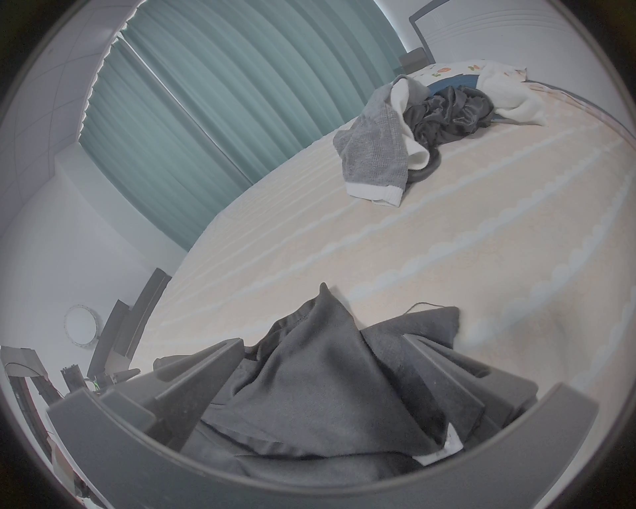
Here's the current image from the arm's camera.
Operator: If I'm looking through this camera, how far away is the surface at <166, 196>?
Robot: 153.2 cm.
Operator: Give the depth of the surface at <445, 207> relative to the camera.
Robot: 16.2 cm.
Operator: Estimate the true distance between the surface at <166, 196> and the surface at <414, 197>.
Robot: 239.0 cm.
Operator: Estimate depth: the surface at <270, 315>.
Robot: 21.2 cm.
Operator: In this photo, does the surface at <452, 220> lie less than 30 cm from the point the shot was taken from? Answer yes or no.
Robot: Yes.
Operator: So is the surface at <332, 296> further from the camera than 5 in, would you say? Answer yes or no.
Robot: Yes.
